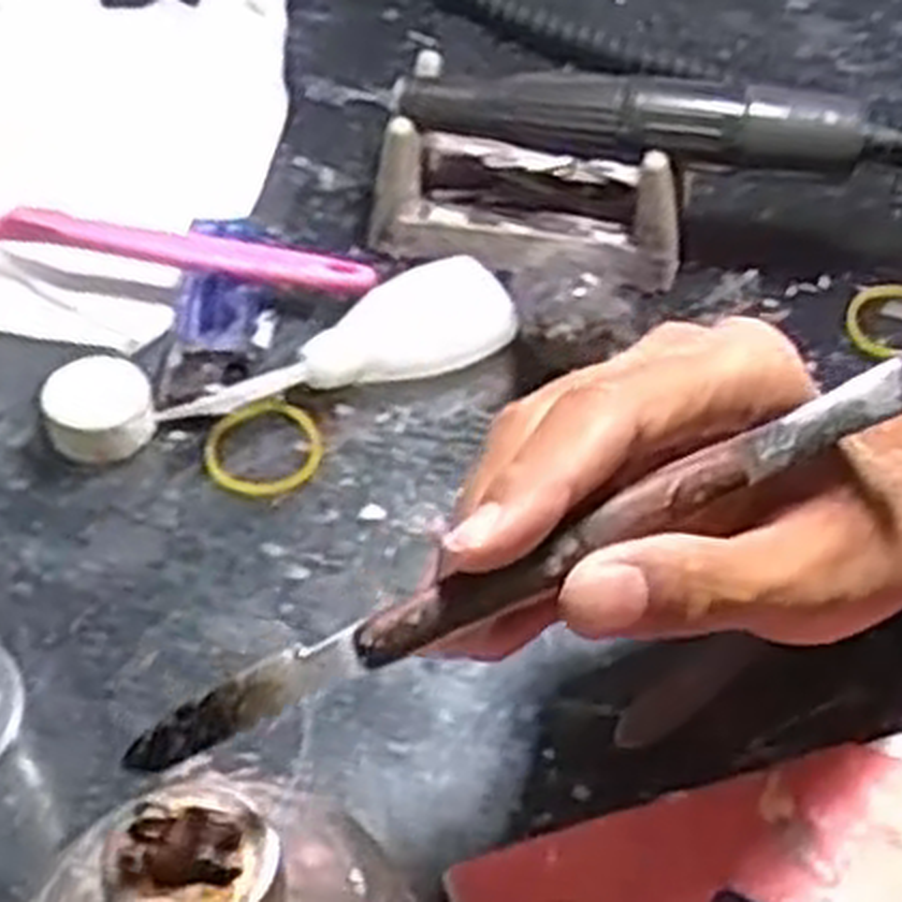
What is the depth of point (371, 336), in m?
0.398
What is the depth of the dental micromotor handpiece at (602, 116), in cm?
43.5
